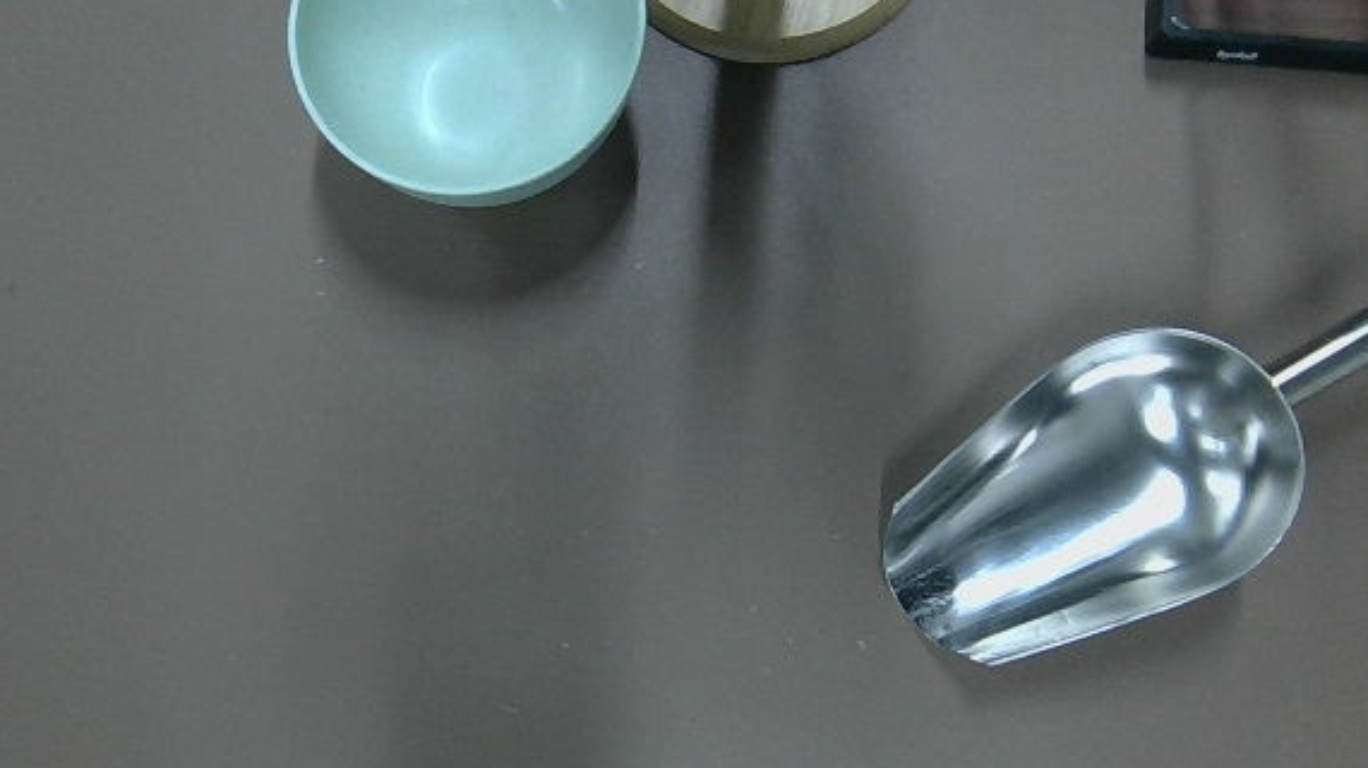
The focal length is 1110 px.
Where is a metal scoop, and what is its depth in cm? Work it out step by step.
Position in the image: (1136, 481)
Edges: (1107, 340), (1194, 599)
Apparent span = sqrt((1194 - 1107)^2 + (599 - 340)^2) = 273 px
Real span ≈ 9.8 cm
Distance from the camera = focal length * real span / apparent span = 1110 * 9.8 / 273 = 39.8 cm
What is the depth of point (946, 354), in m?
0.442
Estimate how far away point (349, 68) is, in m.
0.436
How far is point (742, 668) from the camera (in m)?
0.428
